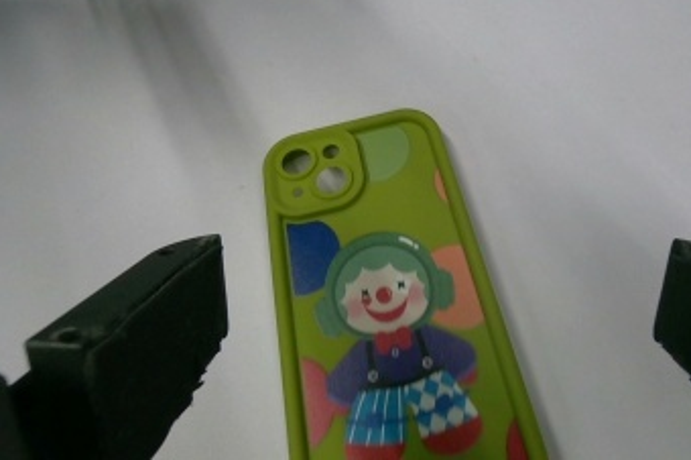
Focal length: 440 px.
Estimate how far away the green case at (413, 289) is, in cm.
15.4
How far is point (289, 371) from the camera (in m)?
0.147
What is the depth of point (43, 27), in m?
0.267
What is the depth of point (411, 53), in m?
0.219
